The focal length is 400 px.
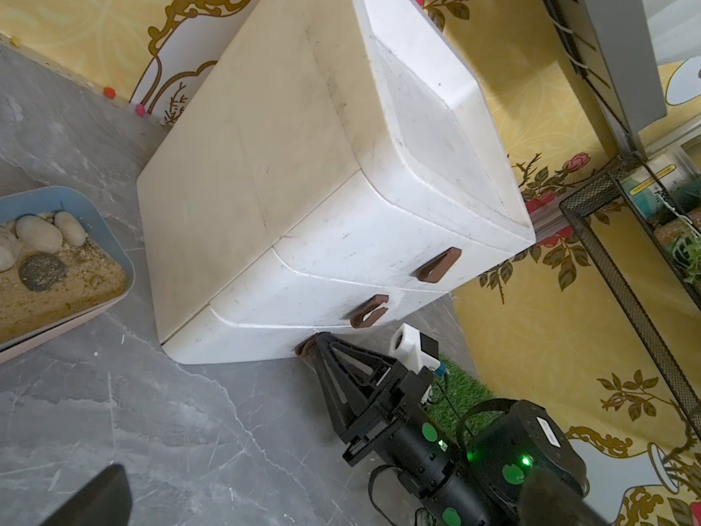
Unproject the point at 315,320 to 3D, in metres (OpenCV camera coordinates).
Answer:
(-0.032, 0.047, 0.351)

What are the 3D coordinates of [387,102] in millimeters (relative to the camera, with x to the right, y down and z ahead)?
(18, -78, 210)

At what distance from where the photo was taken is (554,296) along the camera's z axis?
0.826m

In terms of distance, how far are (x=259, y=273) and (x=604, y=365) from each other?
71.7 centimetres

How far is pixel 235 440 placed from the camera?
33.8 cm

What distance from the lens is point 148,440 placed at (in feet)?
0.935

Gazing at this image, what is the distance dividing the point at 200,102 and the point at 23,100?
164 millimetres

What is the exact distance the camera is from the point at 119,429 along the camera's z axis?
0.894ft

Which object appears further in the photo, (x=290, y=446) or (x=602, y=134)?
(x=602, y=134)

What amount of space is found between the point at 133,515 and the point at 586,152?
811mm

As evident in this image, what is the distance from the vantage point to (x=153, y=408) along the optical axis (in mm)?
297

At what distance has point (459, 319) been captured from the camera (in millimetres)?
853

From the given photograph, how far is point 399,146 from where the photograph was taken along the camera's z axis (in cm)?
20.1

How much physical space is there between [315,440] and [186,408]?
145 mm

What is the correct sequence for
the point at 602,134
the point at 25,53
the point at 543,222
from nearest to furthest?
the point at 25,53 → the point at 602,134 → the point at 543,222

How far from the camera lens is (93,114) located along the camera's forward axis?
0.384m

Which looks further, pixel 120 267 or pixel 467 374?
pixel 467 374

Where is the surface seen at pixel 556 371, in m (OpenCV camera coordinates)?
(0.384, 0.192, 0.789)

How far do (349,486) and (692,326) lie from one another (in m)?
0.607

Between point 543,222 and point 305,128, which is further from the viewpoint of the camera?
point 543,222

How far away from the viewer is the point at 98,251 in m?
0.287

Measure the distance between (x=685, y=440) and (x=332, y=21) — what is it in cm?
76.7

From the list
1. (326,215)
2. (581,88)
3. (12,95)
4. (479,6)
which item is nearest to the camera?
(326,215)
